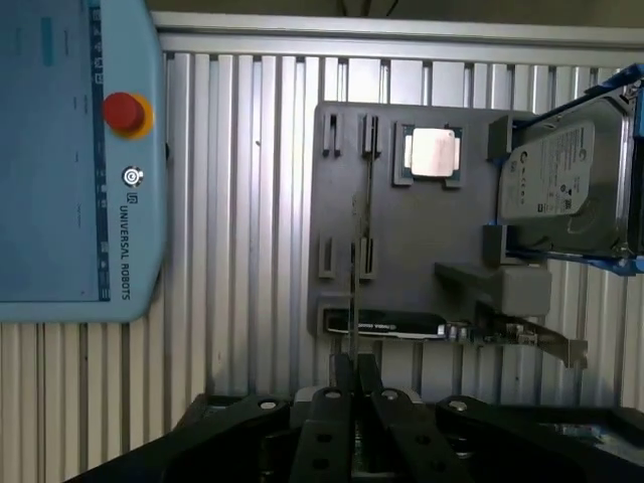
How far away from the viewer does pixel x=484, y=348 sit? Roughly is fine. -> Approx. 0.38 meters.
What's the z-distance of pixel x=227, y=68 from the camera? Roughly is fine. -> Approx. 0.37 meters.
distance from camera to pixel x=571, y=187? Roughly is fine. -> Approx. 0.27 meters.
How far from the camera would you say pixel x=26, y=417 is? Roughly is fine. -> Approx. 0.37 meters.
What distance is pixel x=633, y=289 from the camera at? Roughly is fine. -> Approx. 0.38 meters.
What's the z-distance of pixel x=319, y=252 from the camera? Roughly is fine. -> Approx. 0.37 meters.
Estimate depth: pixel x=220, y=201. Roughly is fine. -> Approx. 0.37 meters.
